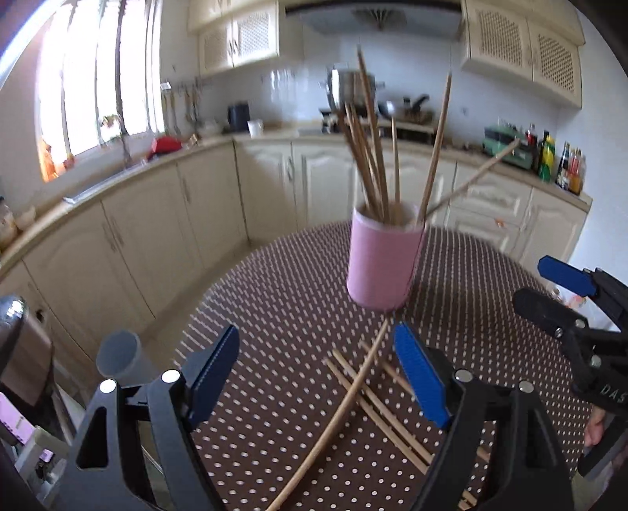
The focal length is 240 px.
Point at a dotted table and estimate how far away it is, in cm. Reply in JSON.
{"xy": [275, 299], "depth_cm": 29.8}
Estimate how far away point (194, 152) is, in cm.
102.9
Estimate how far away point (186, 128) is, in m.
1.429
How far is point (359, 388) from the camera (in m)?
0.200
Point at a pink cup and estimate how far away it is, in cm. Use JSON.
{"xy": [381, 263], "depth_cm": 24.2}
